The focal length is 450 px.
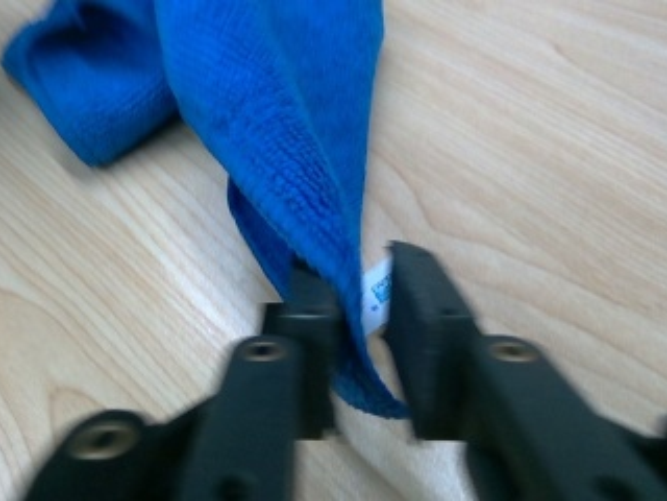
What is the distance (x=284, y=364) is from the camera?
0.216ft

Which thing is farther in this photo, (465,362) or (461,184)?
(461,184)

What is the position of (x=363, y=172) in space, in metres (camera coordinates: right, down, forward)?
(0.010, -0.027, 0.156)

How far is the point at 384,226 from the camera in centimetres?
15.4

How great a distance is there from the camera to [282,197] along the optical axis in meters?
0.094

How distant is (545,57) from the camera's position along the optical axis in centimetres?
19.4

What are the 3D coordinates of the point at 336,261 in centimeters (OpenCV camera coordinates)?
(0.1, 0.2, 9.1)

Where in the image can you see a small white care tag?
[378, 291]

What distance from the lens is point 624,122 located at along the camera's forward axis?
17.2cm

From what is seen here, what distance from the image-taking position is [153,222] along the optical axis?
0.162 meters

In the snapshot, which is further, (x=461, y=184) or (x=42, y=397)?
(x=461, y=184)

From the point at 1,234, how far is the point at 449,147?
17.0 cm

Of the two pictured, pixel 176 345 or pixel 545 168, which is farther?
pixel 545 168

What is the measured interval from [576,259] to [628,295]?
0.017 metres

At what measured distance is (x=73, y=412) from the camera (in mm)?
127

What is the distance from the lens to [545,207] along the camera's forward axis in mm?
154

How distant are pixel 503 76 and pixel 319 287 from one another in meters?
0.150
